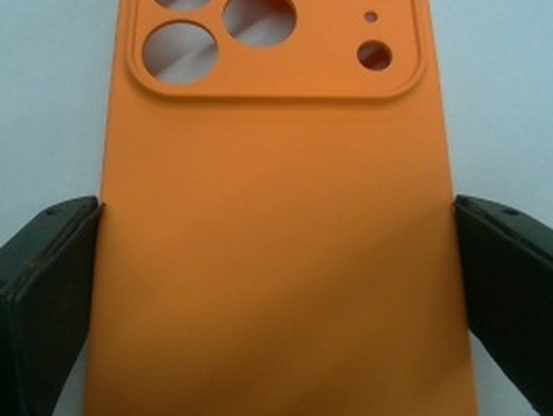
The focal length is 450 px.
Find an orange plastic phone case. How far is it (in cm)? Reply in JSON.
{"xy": [278, 331], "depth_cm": 8.0}
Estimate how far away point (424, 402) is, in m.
0.077
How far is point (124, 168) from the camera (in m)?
0.089
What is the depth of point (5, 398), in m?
0.062
